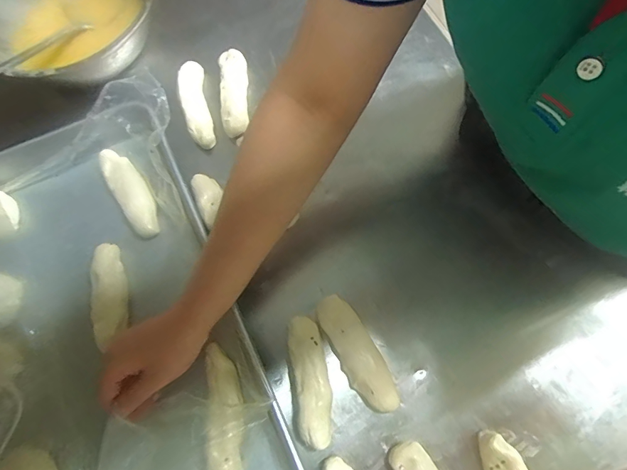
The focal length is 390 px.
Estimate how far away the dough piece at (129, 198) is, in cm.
47.3
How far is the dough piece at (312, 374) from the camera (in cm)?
40.4
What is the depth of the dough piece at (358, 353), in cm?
40.8
